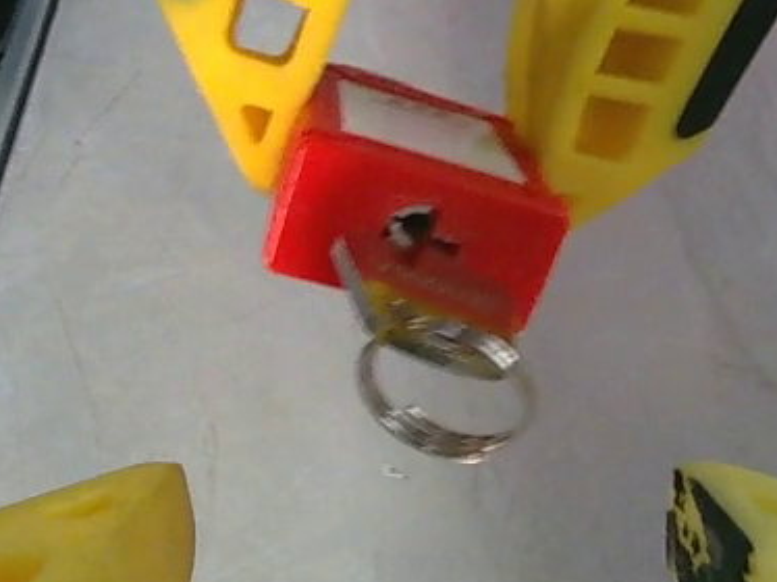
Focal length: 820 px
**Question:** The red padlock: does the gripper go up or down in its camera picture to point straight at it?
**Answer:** up

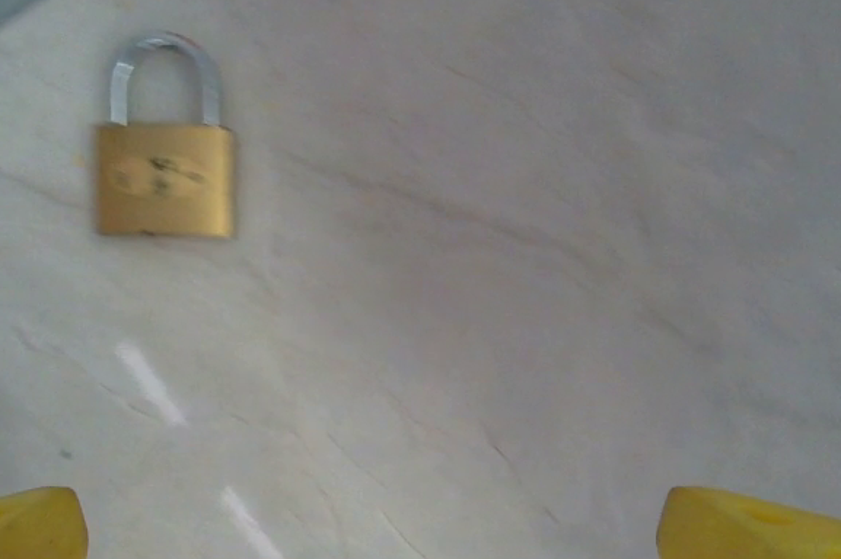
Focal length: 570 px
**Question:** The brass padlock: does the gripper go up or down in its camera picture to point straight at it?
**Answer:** up

